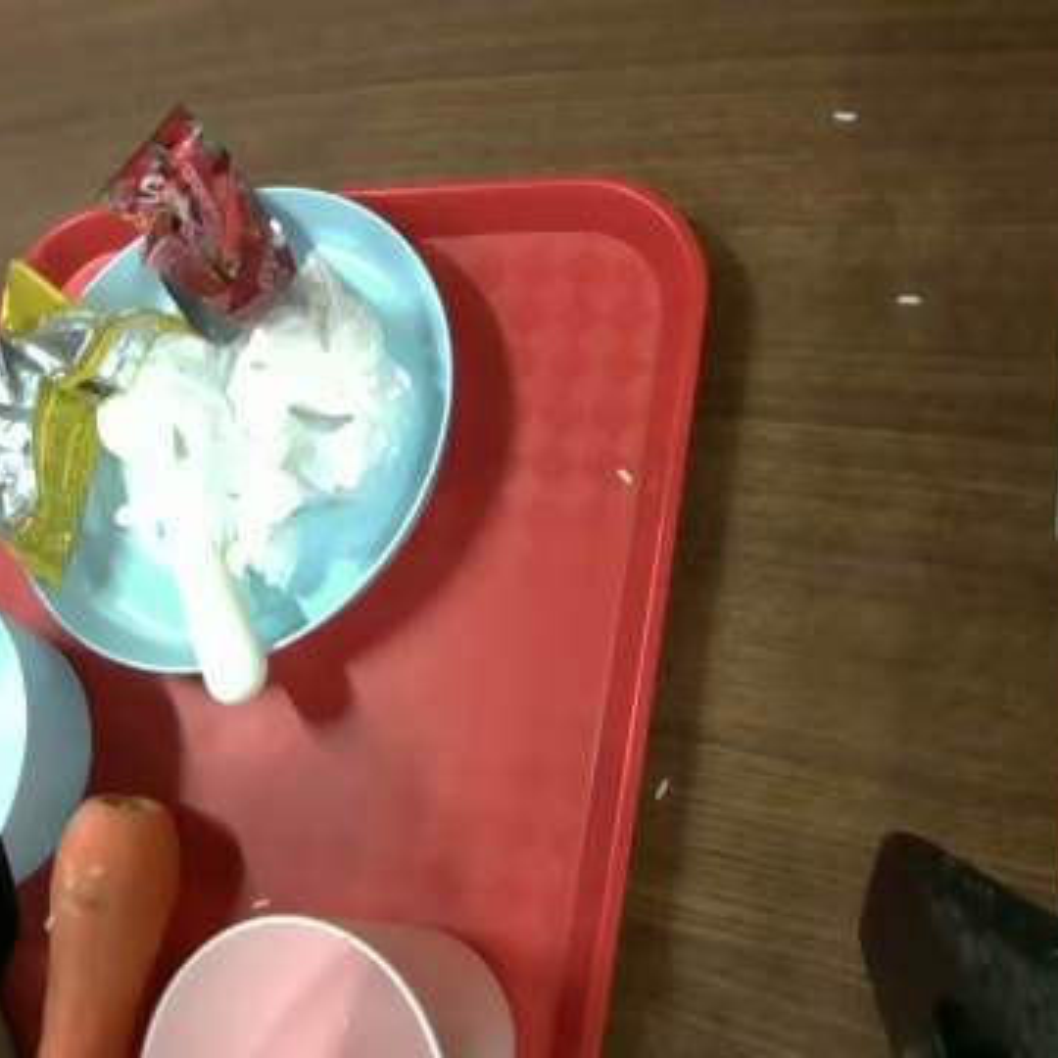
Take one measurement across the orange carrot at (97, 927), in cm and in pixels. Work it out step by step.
Physical size: about 3.3 cm
Edge pixels: (51, 924), (163, 933)
Apparent size = sqrt((163 - 51)^2 + (933 - 924)^2) = 112 px
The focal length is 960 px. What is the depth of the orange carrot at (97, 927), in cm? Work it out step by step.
Depth = focal length * physical size / apparent size = 960 * 3.3 / 112 = 28.3 cm
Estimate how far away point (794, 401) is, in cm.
29.0
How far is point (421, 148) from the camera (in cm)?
37.1
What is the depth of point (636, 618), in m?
0.278
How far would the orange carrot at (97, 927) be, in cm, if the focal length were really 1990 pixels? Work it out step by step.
Depth = focal length * physical size / apparent size = 1990 * 3.3 / 112 = 58.6 cm
